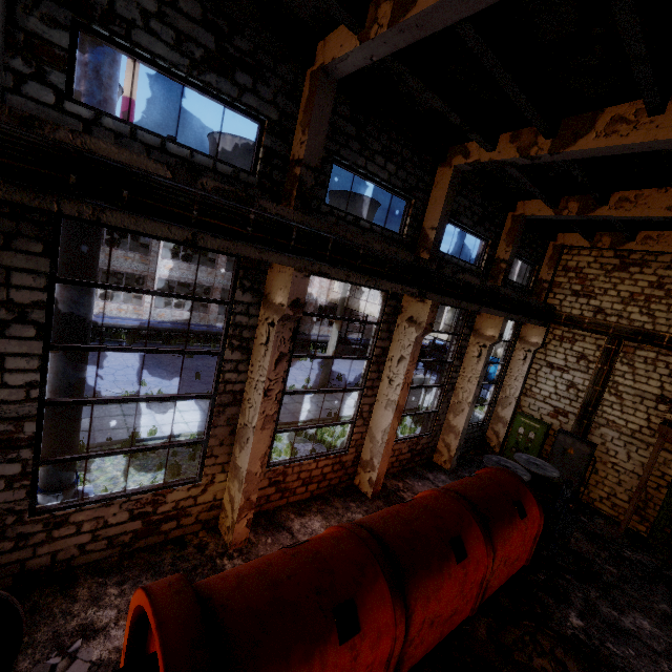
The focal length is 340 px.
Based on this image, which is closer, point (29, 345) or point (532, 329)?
point (29, 345)

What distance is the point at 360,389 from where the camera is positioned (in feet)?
32.9

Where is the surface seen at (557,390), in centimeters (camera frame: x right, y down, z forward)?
(973, 238, 1480)

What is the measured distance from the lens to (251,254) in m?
5.80

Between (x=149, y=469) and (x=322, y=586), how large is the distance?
7659mm

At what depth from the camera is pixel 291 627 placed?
434 cm

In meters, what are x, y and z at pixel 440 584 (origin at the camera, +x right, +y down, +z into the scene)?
(1.89, 4.49, 6.08)

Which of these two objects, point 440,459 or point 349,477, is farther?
point 440,459

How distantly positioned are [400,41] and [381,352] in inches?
278

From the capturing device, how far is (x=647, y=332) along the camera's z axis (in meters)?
12.6

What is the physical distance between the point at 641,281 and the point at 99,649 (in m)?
18.6

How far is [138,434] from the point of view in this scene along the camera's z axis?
38.1 ft

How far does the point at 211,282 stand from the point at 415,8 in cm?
2371

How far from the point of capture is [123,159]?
4395 mm

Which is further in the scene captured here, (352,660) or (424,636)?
(424,636)

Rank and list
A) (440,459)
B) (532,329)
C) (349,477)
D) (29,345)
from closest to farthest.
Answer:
(29,345)
(349,477)
(440,459)
(532,329)

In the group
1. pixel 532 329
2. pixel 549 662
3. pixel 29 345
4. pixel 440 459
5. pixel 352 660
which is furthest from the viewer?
pixel 532 329

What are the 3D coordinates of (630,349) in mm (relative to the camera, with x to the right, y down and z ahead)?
(11409, 508, 13016)

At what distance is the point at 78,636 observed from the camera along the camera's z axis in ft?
17.7

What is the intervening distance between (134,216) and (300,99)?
4076 mm

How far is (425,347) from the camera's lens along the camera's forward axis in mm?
34312

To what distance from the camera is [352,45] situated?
5477 mm

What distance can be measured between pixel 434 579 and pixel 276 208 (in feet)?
23.4
